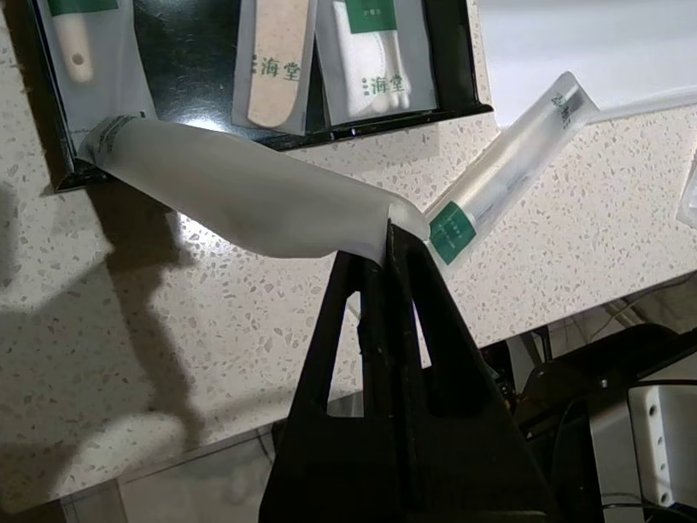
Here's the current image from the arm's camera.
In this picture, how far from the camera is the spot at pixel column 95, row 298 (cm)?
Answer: about 26.8 centimetres
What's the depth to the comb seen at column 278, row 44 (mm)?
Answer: about 284 millimetres
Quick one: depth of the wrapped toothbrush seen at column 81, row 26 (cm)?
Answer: about 24.2 centimetres
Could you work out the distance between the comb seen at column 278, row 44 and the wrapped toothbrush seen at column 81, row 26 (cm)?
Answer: about 9.2 centimetres
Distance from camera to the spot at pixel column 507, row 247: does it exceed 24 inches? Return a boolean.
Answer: false
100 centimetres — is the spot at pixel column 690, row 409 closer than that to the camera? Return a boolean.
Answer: true
